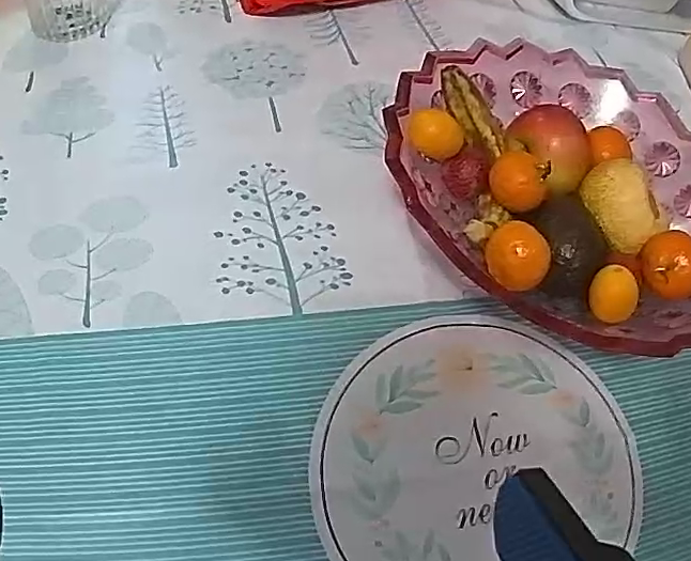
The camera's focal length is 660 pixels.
What's the depth of the spot at pixel 428,414 in this frame?
A) 372 mm B) 205 mm
A) 372 mm

How far back is the spot at pixel 202,188 relative to the spot at pixel 631,539, as seen by the camera?
A) 104 mm B) 68 mm
A) 104 mm

Let me know the depth of the spot at pixel 1,97.
A) 752 mm B) 480 mm
B) 480 mm

Is the spot at pixel 382,393 further back in the scene than the spot at pixel 561,176?
A) No B) Yes
A) No

Find the distance between the spot at pixel 589,43 and the camera.
A) 1346 mm B) 635 mm C) 299 mm D) 141 mm
B) 635 mm

